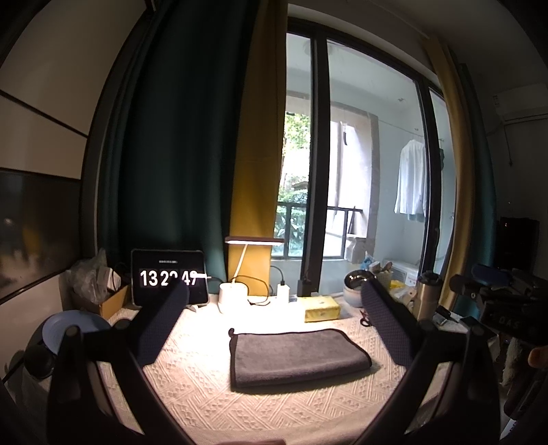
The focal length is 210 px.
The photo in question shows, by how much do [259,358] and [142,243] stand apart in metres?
0.525

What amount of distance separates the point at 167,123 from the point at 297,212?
72.7 centimetres

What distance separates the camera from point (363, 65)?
1003 mm

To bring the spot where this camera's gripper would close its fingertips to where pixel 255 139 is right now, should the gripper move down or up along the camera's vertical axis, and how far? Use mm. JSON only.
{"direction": "up", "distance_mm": 287}

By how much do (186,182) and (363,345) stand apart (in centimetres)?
71.4

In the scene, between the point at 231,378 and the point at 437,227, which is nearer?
the point at 231,378

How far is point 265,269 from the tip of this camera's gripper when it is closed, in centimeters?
57.4

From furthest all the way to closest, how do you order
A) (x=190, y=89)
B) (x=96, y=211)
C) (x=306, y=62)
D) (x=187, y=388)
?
1. (x=306, y=62)
2. (x=190, y=89)
3. (x=96, y=211)
4. (x=187, y=388)

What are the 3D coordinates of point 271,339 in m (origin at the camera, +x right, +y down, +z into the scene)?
(-0.001, 0.300, 0.474)

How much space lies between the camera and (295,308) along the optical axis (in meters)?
0.664

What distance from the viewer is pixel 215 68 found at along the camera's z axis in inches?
21.71

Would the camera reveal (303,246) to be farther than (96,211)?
Yes

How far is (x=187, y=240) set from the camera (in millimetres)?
667

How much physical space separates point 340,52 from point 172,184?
1243mm

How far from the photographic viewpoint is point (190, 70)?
1.828 feet

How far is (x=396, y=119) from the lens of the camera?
4.701 ft

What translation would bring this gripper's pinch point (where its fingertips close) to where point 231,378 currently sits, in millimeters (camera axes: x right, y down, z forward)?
(-79, 274, 189)

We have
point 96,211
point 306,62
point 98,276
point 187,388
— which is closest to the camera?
point 187,388

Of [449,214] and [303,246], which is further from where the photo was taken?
[449,214]

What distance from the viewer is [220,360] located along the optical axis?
374 mm

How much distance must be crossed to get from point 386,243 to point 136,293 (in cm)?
226.5

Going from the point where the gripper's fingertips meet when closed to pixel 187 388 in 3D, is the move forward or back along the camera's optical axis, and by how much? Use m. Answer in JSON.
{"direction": "forward", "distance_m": 0.140}

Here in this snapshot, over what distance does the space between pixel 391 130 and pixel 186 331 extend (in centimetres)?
210.5

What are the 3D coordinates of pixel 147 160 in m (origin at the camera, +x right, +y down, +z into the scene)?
(-0.409, -0.199, 0.580)

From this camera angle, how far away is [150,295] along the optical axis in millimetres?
526

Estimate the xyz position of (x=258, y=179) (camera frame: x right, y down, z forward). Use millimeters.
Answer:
(-41, -128, 634)

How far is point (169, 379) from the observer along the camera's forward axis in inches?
10.97
